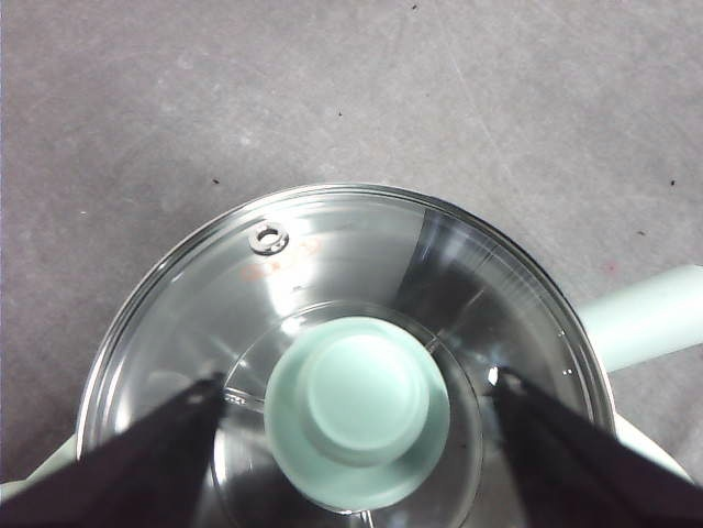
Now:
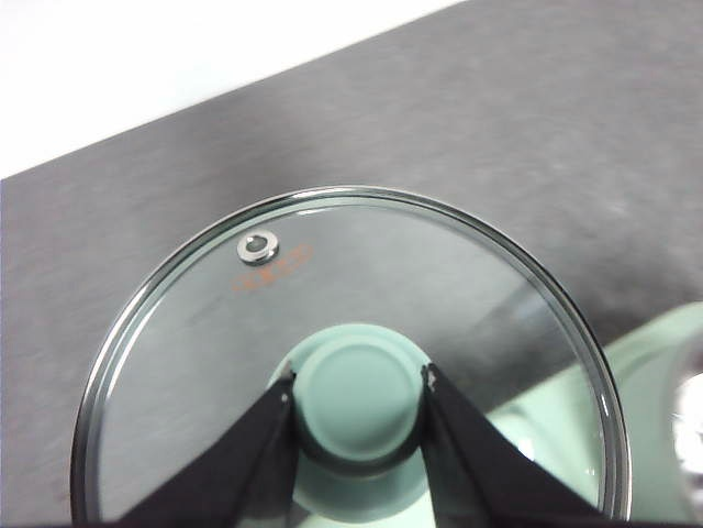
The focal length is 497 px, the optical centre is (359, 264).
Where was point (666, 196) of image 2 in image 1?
[299, 110]
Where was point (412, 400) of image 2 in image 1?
moved
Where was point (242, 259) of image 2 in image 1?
moved
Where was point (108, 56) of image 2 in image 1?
out of view
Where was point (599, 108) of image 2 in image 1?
[208, 26]
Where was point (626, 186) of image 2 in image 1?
[251, 111]
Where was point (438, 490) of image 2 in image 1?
on the gripper
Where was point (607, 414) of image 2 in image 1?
moved
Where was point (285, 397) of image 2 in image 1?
on the gripper
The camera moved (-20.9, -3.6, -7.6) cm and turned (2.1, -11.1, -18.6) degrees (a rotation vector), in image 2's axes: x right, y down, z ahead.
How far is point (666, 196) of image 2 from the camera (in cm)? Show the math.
In image 1: (299, 110)
Lens distortion: small
Corrected for the turn = (299, 110) rotated by (-2.1, 11.1, 18.6) degrees = (443, 133)
Disparity in x = 443 - 666 = -223 px
Pixels from centre = 443 - 359 = 84 px
Depth = (focal length · move right - pixels from centre · move ahead) / disparity = (497 · (-20.9) - 84 · (-7.6)) / (-223) = (-10387.3 - (-638.4)) / (-223) = -9748.9 / (-223) = 43.7 cm
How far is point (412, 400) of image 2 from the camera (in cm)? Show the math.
In image 1: it moved, so can't triangulate
Estimated depth ≈ 10.6 cm
